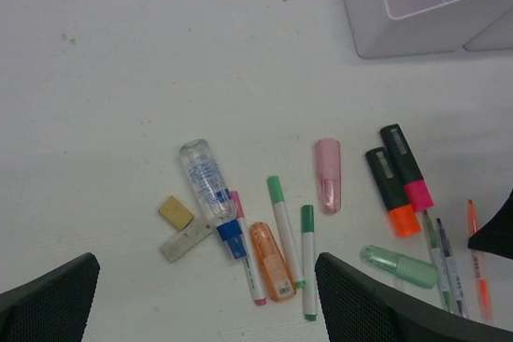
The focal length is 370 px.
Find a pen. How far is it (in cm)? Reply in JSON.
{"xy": [450, 262], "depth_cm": 41.1}
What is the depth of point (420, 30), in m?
0.40
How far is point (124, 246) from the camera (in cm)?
37.4
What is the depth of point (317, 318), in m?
0.38
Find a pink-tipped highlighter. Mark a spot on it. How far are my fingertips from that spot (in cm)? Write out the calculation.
Where the fingertips would meet: at (202, 278), depth ≈ 14.8 cm
Pink-tipped highlighter: at (327, 147), depth ≈ 40.9 cm
Ahead = object depth - fingertip depth = 40.9 - 14.8 = 26.1 cm
Right of the fingertips ≈ 12.6 cm
Down from the fingertips ≈ -10.4 cm
Distance = √(ahead² + right² + down²) = √(26.1² + 12.6² + (-10.4)²) = 30.8 cm
